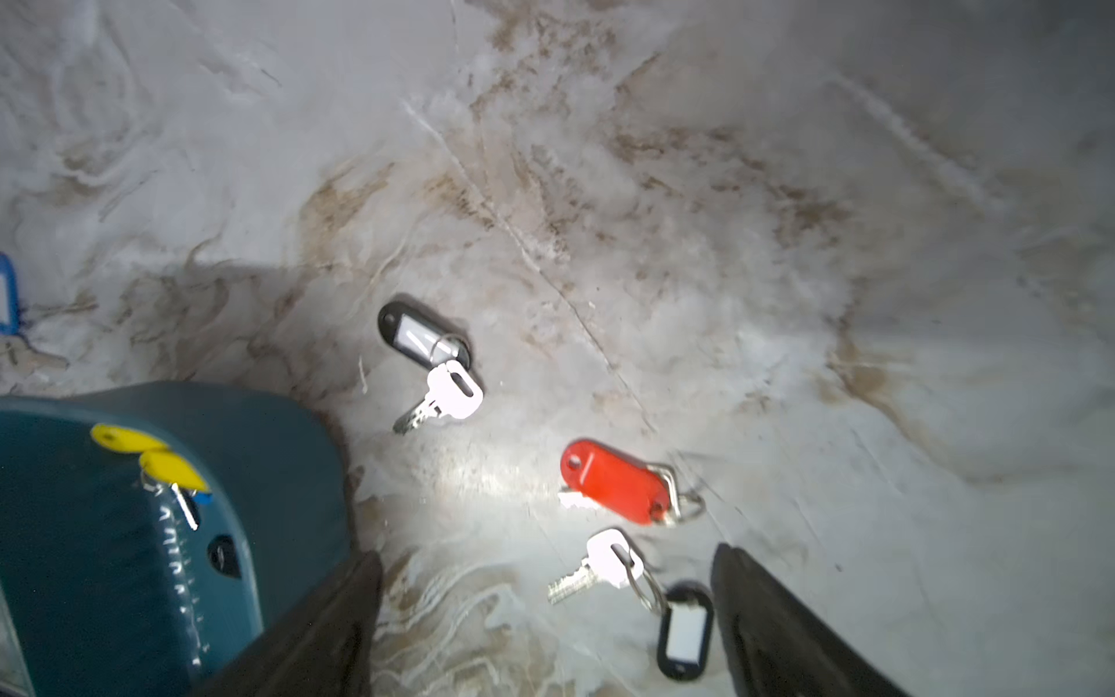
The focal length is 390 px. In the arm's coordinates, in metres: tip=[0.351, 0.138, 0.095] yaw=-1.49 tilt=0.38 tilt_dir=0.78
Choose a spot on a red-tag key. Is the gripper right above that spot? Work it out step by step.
Red-tag key: at (616, 481)
Spot straight below the gripper: (598, 437)
Offset right in the picture ~ 0.009 m
Offset up in the picture ~ -0.017 m
Picture right, in the arm's axes = (cos(yaw), sin(yaw)) = (cos(-1.49), sin(-1.49)) = (0.081, -0.997)
Picture up, in the arm's axes = (-sin(yaw), cos(yaw)) = (0.997, 0.081)
Move = offset right * picture right + offset up * picture up = 0.009 * (0.081, -0.997) + (-0.017) * (0.997, 0.081) = (-0.016, -0.010) m
Goal = tip + move = (0.351, 0.138) + (-0.016, -0.010) = (0.335, 0.128) m
Length of the move = sqrt((-0.016)**2 + (-0.010)**2) = 0.019 m
Lined up (within 0.02 m)? 0.019 < 0.02, so yes
